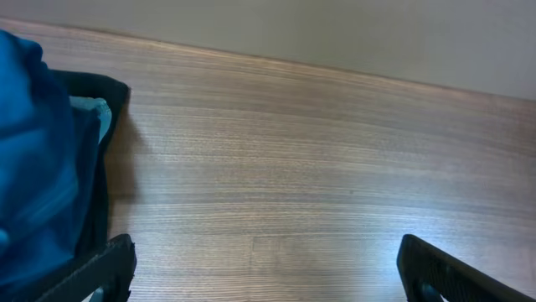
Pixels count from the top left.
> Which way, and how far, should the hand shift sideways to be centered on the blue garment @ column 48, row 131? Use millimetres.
201 mm to the left
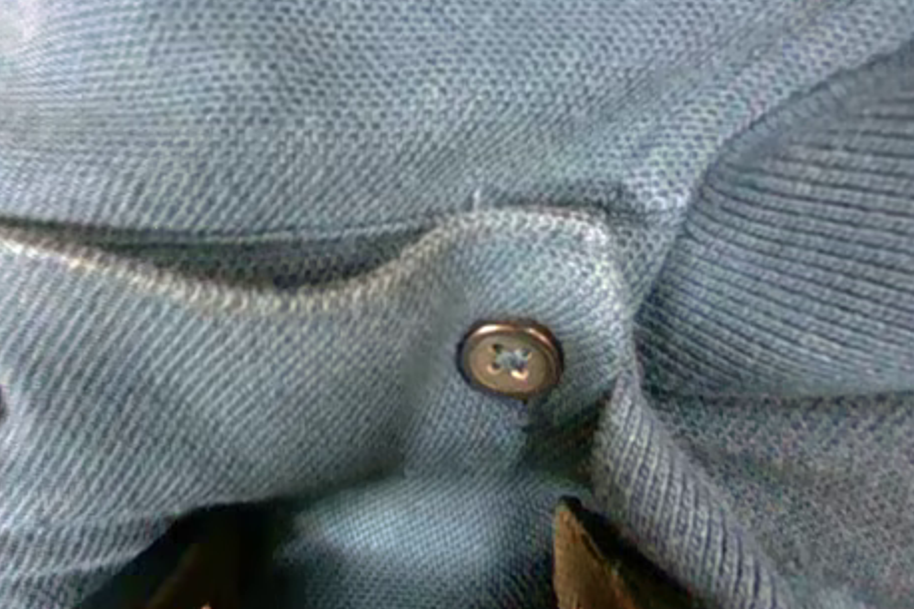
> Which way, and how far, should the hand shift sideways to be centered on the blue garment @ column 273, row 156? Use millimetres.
14 mm to the left
